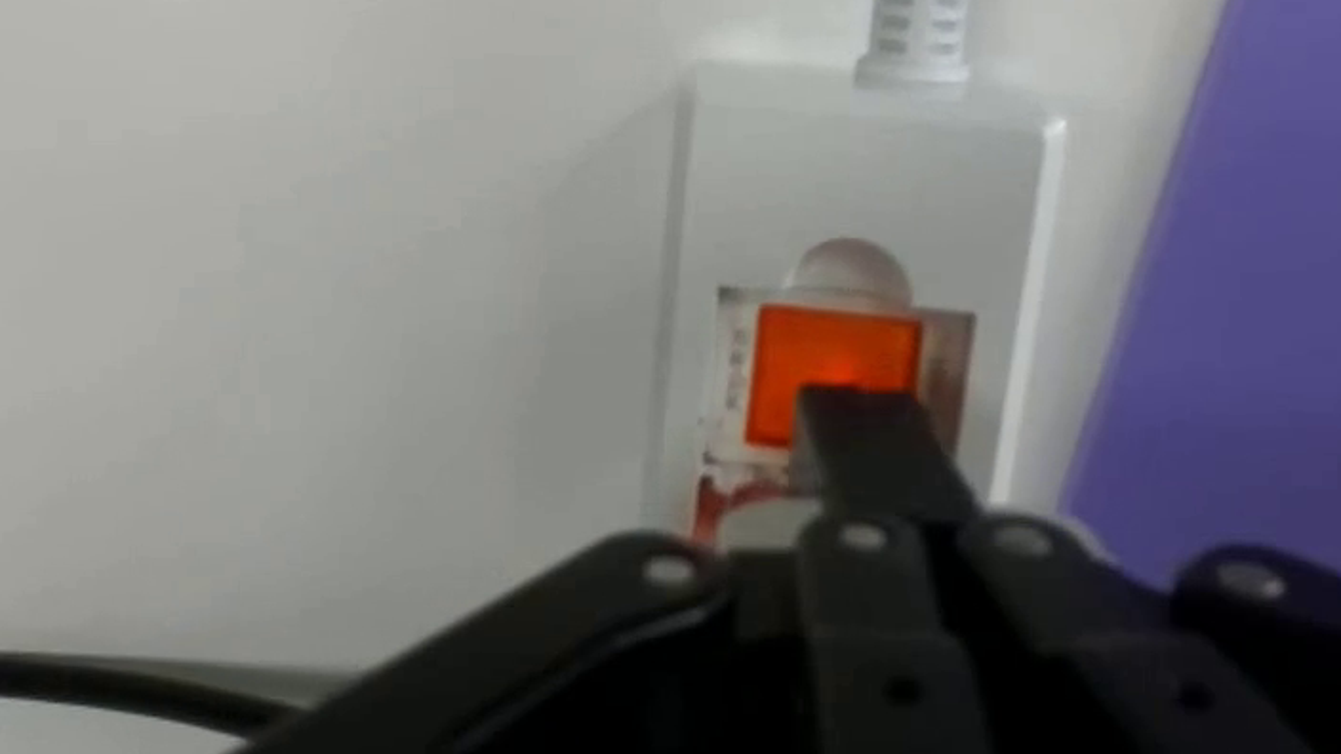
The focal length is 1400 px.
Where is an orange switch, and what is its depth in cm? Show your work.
Pixel: (821, 343)
Endpoints: (753, 373), (915, 388)
Apparent size = √((915 - 753)² + (388 - 373)²) = 163 px
Real size ≈ 2.1 cm
Distance from the camera = focal length · real size / apparent size = 1400 · 2.1 / 163 = 18.0 cm
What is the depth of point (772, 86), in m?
0.180
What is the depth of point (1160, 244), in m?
0.211
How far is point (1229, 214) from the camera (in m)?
0.208
